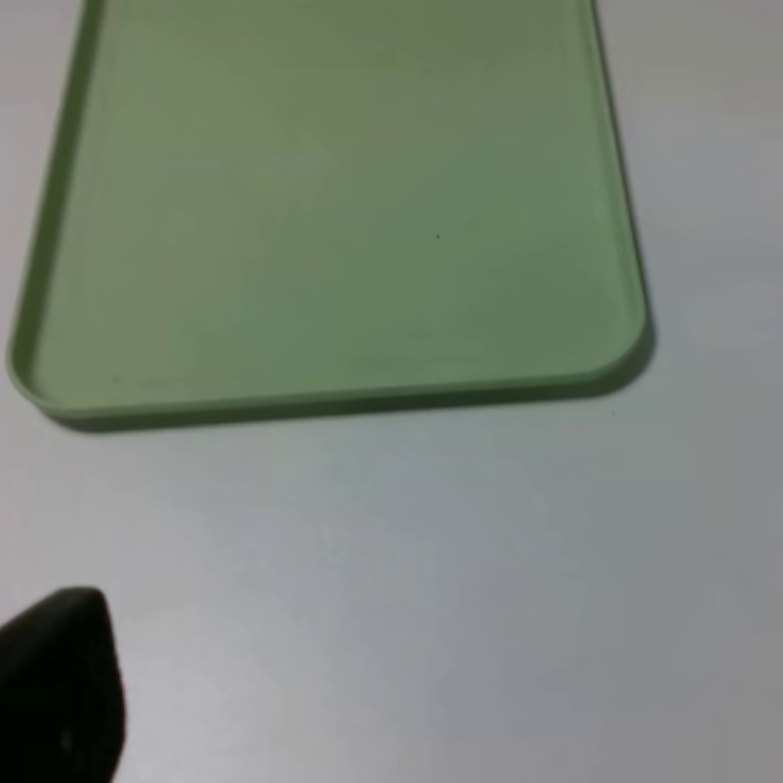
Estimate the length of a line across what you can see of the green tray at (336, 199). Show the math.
Real size ≈ 27.5 cm
Edges: (38, 215), (631, 215)
Apparent size = 631 − 38 = 593 px
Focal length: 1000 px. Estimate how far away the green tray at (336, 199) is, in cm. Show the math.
Distance from the camera = focal length × real size / apparent size = 1000 × 27.5 / 593 = 46.4 cm
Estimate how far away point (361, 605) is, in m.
0.377
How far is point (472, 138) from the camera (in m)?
0.497
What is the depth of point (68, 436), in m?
0.419
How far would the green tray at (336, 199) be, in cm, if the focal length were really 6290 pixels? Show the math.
Distance from the camera = focal length × real size / apparent size = 6290 × 27.5 / 593 = 291.7 cm
